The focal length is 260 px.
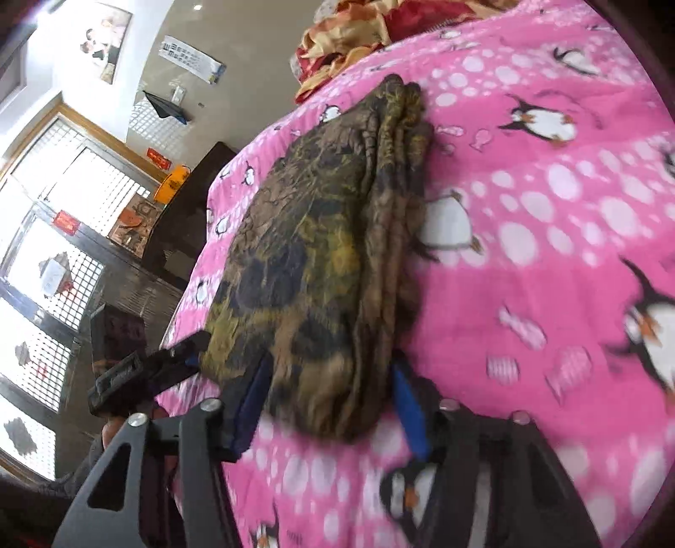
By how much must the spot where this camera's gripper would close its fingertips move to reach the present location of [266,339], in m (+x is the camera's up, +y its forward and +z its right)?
(0.008, 0.007, -0.034)

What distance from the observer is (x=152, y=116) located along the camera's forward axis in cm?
132.9

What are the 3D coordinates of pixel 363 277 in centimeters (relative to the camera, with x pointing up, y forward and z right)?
(0.4, 10.9, 1.6)

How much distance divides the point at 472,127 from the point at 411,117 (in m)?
0.046

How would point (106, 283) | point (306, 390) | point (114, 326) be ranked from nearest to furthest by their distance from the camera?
point (306, 390)
point (114, 326)
point (106, 283)

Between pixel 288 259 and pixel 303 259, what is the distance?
14mm

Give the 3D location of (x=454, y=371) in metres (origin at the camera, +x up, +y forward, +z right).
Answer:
(-0.033, 0.089, 0.050)

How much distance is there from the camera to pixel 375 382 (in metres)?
0.096

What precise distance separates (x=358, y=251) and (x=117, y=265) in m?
2.370

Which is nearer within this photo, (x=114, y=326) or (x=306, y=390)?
(x=306, y=390)

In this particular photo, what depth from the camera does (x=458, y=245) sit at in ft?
0.382

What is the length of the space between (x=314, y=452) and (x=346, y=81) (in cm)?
40.9

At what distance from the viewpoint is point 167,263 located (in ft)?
6.176

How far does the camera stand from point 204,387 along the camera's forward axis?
9.89 inches

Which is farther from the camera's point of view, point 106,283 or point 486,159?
point 106,283

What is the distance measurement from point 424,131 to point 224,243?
1.195ft

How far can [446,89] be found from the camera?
15.5cm

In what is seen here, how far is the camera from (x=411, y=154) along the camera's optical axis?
0.135m

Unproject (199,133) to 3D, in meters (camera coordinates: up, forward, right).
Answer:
(1.130, 1.488, -0.933)

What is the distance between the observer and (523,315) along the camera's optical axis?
0.261 ft

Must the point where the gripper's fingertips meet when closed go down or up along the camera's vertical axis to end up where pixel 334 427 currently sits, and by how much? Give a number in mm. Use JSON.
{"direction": "down", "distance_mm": 22}

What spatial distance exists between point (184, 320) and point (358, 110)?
402 millimetres

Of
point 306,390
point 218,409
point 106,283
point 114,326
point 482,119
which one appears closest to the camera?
point 218,409

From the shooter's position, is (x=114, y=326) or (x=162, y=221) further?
(x=162, y=221)

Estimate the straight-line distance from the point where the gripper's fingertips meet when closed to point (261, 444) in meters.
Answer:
0.078

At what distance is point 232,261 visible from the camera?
25.3cm

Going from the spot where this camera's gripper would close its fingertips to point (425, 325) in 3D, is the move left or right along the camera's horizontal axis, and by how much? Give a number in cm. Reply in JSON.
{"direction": "right", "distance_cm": 4.2}
